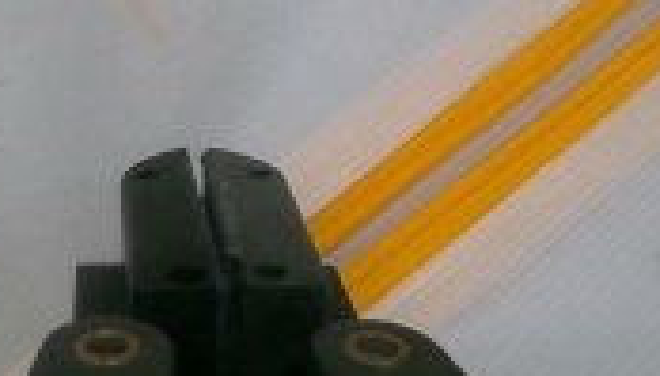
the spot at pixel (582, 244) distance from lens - 0.132 m
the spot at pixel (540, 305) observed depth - 0.128 m
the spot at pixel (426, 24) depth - 0.140 m
